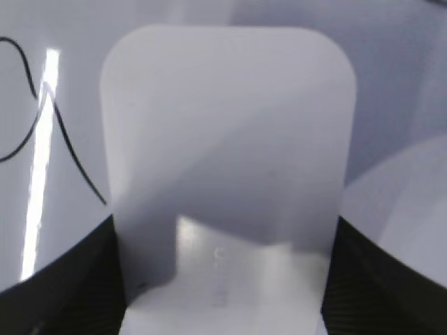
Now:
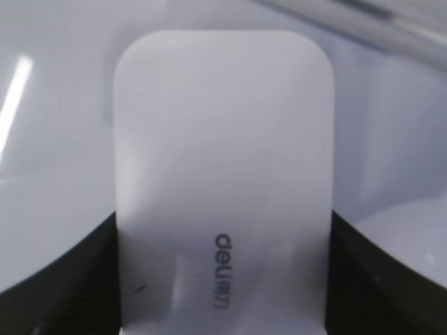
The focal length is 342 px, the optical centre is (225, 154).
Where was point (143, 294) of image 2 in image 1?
moved
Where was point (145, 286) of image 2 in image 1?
moved
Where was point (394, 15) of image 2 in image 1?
out of view
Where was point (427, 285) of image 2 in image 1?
on the gripper
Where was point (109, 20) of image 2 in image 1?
out of view
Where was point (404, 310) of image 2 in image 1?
on the gripper
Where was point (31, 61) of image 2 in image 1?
out of view
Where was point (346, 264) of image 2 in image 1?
on the gripper
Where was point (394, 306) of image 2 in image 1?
on the gripper
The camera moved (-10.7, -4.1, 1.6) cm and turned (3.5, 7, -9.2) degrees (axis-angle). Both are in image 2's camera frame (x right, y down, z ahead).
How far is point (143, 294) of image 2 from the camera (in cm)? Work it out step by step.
In image 1: it moved, so can't triangulate
Depth by eye ≈ 9.8 cm
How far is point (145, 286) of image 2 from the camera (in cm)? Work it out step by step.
In image 1: it moved, so can't triangulate
Depth by eye ≈ 9.8 cm
